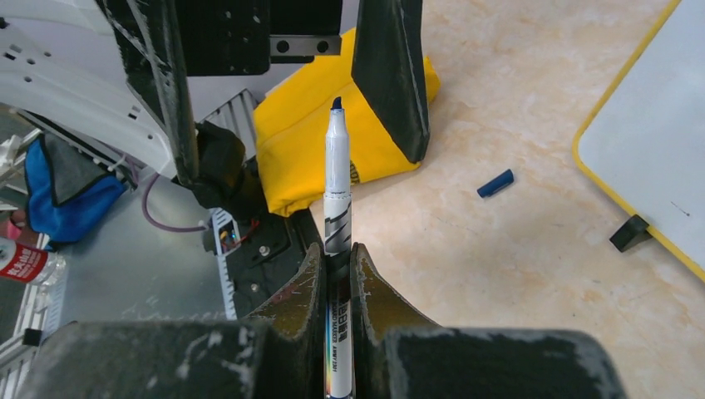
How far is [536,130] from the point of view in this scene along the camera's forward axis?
0.41 meters

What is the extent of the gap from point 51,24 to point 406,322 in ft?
2.40

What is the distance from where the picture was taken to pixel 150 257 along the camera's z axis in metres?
0.60

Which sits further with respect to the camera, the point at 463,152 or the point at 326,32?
the point at 463,152

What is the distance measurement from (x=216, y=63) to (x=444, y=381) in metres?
0.17

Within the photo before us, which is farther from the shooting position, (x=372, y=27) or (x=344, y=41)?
(x=344, y=41)

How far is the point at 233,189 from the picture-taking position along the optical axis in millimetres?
460

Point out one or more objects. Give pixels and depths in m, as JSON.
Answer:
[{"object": "blue marker cap", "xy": [495, 183], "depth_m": 0.388}, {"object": "white marker", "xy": [337, 191], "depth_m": 0.123}]

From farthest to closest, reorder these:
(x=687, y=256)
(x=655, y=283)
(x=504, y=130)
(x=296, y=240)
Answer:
(x=296, y=240), (x=504, y=130), (x=655, y=283), (x=687, y=256)

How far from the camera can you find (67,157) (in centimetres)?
74.2

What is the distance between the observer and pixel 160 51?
0.11 meters

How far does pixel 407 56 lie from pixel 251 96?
0.66 meters

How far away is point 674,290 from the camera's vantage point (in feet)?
0.94

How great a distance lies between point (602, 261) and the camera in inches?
12.46

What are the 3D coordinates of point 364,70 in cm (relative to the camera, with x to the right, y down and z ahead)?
(0.5, -5.9, 15.9)

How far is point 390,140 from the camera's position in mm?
440

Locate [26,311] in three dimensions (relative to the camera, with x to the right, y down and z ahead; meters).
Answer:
(-0.613, 0.205, 0.666)

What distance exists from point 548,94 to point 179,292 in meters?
0.56
